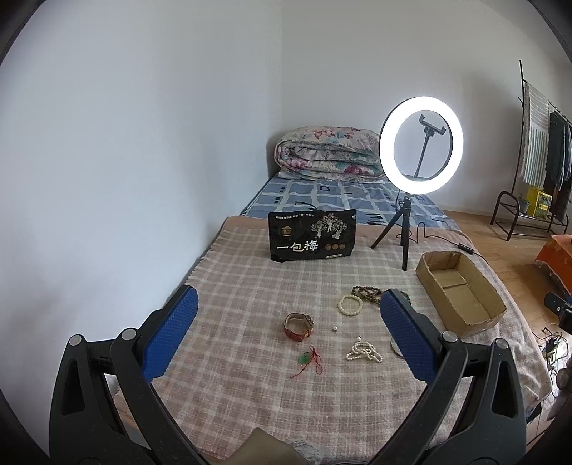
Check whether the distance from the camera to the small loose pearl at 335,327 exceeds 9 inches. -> yes
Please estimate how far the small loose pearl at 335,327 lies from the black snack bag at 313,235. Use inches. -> roughly 10.2 inches
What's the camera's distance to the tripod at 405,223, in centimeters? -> roughly 56.0 centimeters
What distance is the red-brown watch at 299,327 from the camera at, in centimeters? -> roughly 41.5 centimeters
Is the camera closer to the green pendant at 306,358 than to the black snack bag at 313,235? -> yes
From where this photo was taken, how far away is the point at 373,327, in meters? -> roughly 0.401 meters
